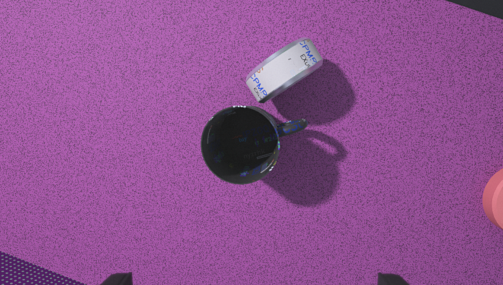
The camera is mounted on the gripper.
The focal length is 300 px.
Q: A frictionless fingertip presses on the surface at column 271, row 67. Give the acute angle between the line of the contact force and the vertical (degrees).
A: 14
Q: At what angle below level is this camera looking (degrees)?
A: 81
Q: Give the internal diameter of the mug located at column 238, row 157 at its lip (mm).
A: 76
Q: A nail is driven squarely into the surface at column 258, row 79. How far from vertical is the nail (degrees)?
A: 42
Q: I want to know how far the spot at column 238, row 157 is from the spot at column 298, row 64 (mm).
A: 148
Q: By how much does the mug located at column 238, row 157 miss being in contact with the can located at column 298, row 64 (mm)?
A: 6
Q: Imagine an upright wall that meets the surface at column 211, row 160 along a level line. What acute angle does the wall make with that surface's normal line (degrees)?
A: 90
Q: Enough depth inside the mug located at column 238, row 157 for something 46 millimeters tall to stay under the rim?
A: yep
